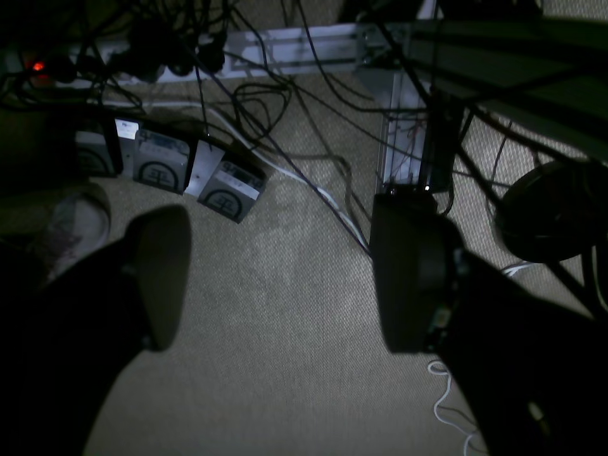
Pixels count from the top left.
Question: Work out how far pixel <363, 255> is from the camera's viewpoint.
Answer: 72.3 centimetres.

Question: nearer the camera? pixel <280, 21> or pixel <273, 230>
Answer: Pixel <280, 21>.

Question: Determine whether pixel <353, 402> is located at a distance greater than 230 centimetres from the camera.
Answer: No.

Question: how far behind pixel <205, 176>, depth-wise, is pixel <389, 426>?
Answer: 47.0 centimetres.

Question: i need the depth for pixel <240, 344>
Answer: 87.2 centimetres.

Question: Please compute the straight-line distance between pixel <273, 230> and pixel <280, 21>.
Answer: 36.2 centimetres.

